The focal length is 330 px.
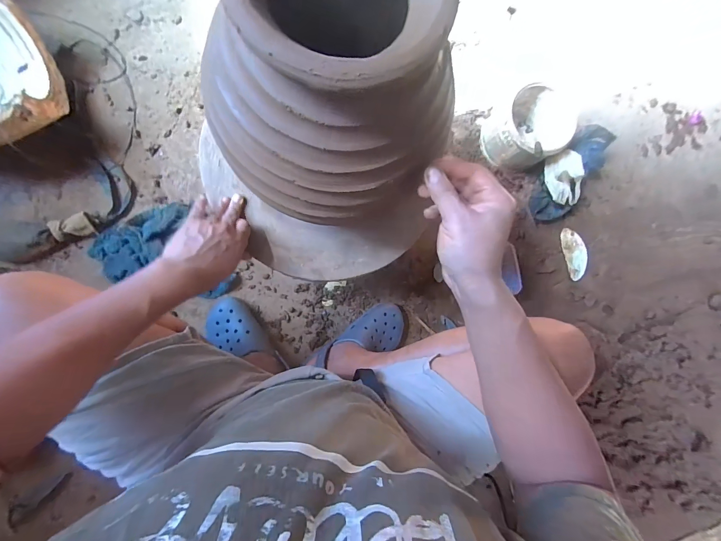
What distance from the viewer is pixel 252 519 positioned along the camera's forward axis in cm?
19.7

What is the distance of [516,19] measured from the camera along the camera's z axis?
4.360 feet

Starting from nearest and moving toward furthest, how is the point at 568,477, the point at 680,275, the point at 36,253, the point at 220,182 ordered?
the point at 568,477 → the point at 220,182 → the point at 36,253 → the point at 680,275

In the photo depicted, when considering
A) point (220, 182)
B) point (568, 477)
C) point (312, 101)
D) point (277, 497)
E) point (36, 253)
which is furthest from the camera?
point (36, 253)

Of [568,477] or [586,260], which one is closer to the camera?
[568,477]

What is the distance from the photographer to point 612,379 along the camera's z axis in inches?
29.08

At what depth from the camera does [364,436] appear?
0.33 m

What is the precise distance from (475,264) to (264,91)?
9.55 inches

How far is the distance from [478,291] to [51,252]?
0.87 m

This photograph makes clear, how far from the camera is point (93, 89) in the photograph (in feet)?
2.45

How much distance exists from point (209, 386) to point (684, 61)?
1.74m

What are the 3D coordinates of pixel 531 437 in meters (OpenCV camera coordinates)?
(0.173, 0.169, 0.331)

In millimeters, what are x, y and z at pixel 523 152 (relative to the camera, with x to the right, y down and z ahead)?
(384, -276, 770)

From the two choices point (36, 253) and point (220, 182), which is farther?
point (36, 253)

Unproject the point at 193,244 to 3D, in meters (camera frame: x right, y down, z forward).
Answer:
(-0.212, -0.033, 0.415)

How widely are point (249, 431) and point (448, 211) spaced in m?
0.28

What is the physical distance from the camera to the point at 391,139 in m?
0.30

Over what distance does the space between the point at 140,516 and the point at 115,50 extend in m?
0.98

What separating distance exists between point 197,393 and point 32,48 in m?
0.80

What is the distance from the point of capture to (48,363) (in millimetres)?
293

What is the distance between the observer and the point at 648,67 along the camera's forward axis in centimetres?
119.4

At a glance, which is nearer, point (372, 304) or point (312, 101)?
point (312, 101)

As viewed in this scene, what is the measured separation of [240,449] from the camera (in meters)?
0.26
